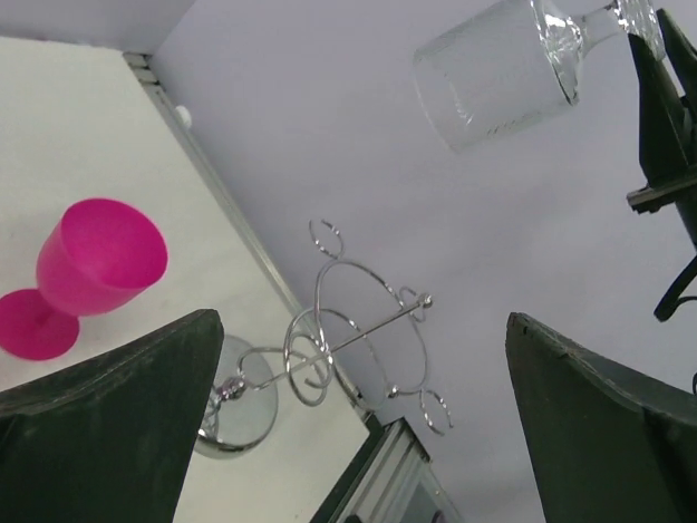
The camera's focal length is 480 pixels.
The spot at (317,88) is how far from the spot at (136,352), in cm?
Roughly 66.8 centimetres in a straight line.

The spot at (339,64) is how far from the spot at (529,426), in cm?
Roughly 65.7 centimetres in a straight line.

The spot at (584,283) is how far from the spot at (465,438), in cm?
Roughly 32.4 centimetres in a straight line.

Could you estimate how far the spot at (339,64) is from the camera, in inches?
Roughly 27.2 inches.

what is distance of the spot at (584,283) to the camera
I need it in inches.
About 25.0 inches.

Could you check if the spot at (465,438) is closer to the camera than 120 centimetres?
yes

